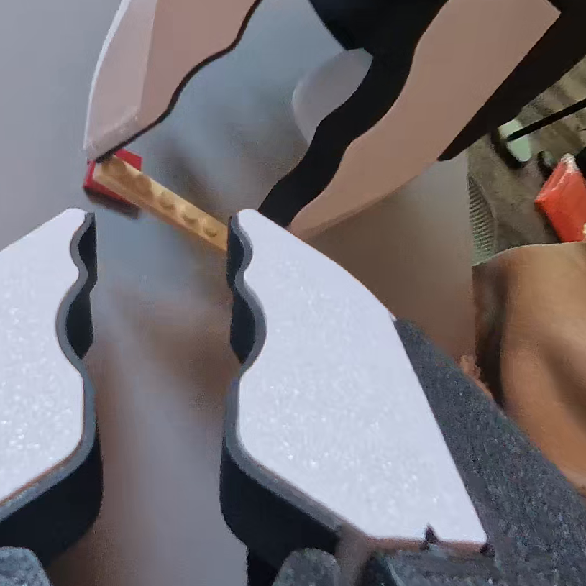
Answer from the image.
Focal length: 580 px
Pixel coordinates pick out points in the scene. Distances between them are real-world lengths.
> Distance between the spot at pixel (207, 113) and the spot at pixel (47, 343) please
~5.7 inches.
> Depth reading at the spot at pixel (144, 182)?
~5.6 inches.
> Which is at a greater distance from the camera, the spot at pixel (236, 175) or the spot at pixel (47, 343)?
The spot at pixel (236, 175).
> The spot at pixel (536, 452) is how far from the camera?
~3.3 inches.
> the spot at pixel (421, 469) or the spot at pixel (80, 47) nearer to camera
The spot at pixel (421, 469).
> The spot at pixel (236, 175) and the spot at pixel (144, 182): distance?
~2.7 inches.
